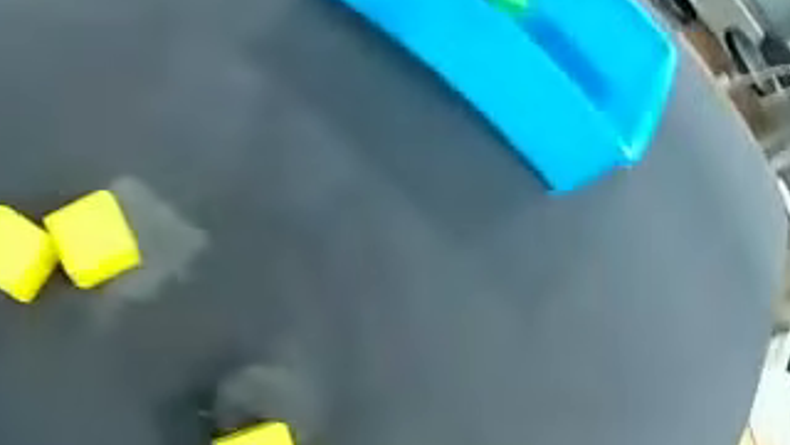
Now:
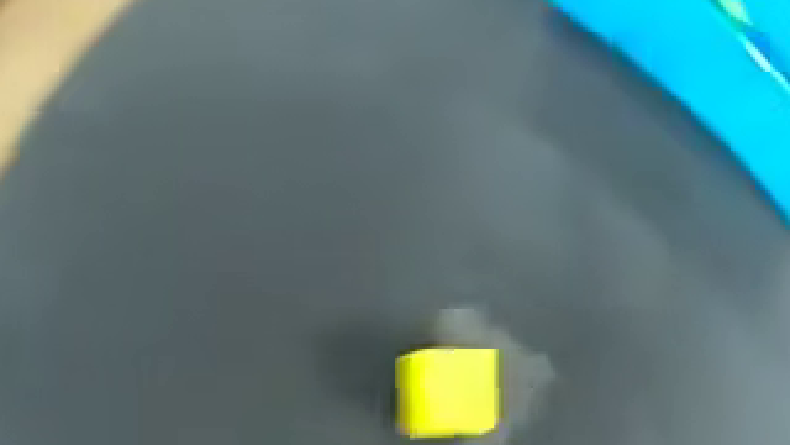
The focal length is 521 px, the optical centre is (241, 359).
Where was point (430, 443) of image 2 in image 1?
[84, 290]
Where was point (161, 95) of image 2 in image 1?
out of view
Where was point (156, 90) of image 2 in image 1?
out of view
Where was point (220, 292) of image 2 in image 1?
out of view
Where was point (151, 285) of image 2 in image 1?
out of view
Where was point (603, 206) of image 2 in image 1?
[300, 127]
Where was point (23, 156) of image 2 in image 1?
out of view
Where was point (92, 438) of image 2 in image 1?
out of view
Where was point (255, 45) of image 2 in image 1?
out of view
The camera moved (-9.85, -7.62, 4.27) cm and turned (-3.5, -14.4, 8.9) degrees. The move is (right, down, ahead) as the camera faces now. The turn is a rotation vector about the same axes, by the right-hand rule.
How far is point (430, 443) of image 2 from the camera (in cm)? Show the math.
In image 1: (84, 290)
Lens distortion: too large to triangulate
Estimated depth ≈ 20.6 cm
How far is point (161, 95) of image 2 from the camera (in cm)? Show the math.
In image 1: out of view, so can't triangulate
Estimated depth ≈ 22.7 cm
